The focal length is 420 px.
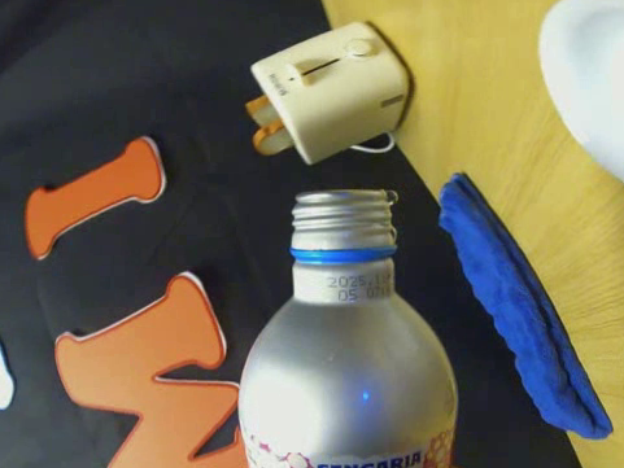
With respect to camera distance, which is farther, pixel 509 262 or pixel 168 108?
pixel 168 108

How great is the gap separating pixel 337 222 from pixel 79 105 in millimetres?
776

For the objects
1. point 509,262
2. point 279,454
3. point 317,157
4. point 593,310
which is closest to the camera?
point 279,454

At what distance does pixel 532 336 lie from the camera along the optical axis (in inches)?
13.60

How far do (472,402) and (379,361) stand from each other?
0.466 metres

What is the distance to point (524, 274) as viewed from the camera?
369mm

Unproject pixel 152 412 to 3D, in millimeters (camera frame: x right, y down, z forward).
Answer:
(-239, 283, 518)

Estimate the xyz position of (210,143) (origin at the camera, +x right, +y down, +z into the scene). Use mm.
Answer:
(-170, -178, 674)

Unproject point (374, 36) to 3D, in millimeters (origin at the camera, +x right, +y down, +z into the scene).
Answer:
(69, -279, 453)

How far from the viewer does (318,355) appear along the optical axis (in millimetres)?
94

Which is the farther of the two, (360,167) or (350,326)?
(360,167)

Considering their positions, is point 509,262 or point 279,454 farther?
point 509,262

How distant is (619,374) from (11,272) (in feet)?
3.134

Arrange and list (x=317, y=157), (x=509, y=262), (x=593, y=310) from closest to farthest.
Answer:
(x=593, y=310) < (x=509, y=262) < (x=317, y=157)

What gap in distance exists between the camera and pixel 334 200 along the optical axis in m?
0.103

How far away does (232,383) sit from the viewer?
20.33 inches

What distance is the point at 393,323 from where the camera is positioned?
100 mm

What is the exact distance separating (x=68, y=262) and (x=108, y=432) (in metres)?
0.339

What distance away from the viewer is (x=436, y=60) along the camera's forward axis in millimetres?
368

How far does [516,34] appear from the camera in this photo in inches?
8.77

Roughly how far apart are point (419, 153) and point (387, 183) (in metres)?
0.085

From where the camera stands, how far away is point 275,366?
3.84 inches

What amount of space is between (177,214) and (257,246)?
15.6cm
